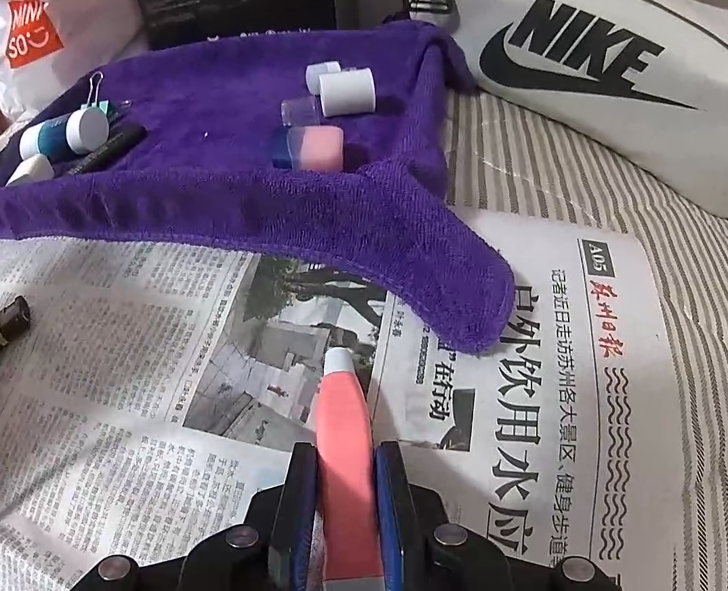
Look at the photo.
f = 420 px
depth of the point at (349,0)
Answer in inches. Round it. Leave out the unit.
14

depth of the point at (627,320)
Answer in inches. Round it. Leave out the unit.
6

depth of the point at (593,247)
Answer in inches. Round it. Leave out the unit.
7

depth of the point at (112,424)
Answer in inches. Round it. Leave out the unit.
5

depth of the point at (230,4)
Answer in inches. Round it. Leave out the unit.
13

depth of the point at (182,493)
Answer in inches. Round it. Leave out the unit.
4

